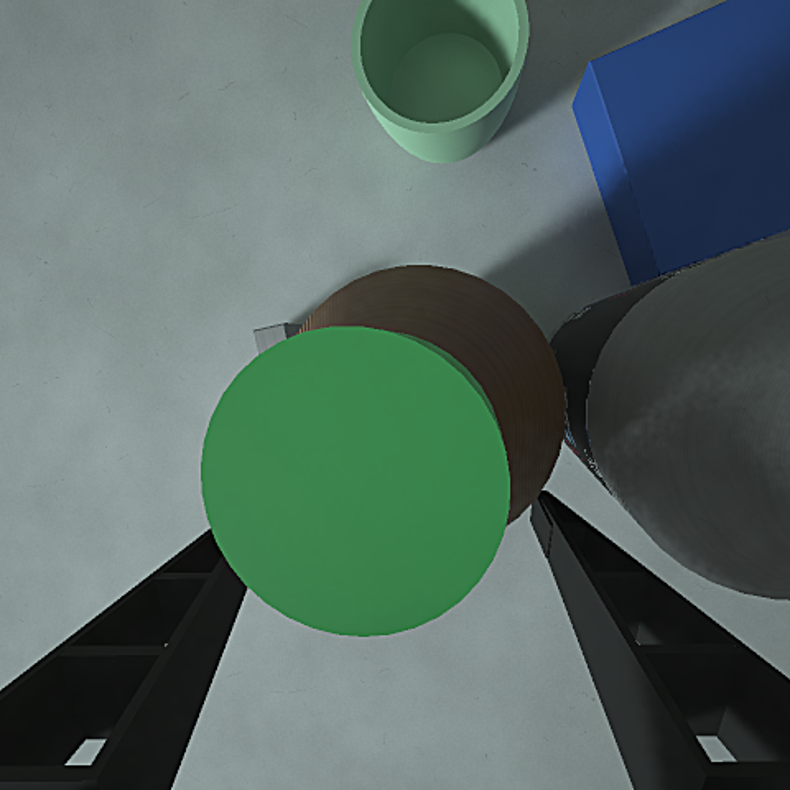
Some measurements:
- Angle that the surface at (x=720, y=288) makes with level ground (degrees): 59
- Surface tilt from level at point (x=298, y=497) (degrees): 0
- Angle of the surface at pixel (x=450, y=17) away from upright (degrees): 10
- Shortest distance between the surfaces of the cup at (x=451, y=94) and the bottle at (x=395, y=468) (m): 0.05
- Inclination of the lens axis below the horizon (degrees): 79
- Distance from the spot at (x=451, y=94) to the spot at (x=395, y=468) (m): 0.19
